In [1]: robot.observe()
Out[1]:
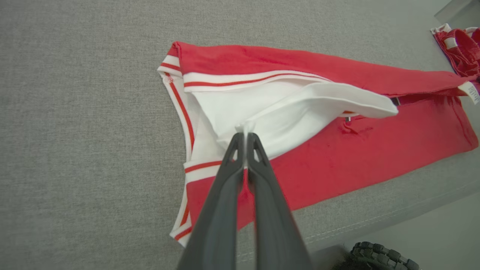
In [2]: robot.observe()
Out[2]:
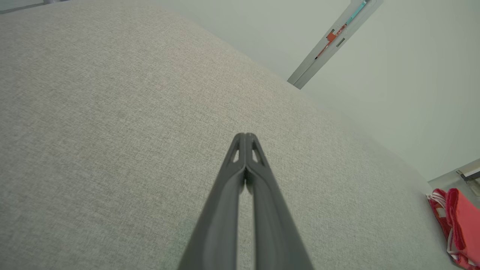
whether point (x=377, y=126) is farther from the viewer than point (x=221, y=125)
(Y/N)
Y.

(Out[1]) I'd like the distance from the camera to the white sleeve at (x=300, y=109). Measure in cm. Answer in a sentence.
The white sleeve at (x=300, y=109) sits about 15.0 centimeters away.

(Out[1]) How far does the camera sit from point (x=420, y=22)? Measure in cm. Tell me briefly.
Roughly 40.0 centimeters from the viewpoint.

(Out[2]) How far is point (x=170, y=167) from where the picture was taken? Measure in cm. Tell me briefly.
Looks like 18.0 centimeters.

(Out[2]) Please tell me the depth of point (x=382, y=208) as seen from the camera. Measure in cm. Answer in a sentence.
The depth is 30.8 centimeters.

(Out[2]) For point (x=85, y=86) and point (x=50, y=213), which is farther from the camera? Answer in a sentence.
It would be point (x=85, y=86).

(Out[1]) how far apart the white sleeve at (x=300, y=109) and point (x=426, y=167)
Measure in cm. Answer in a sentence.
I'd say 23.2 centimeters.

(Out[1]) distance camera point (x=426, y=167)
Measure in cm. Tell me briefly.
Depth: 23.6 centimeters.

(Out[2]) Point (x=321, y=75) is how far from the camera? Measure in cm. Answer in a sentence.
It's 74.3 centimeters away.

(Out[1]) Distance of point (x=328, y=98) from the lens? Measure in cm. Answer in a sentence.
That's 15.1 centimeters.

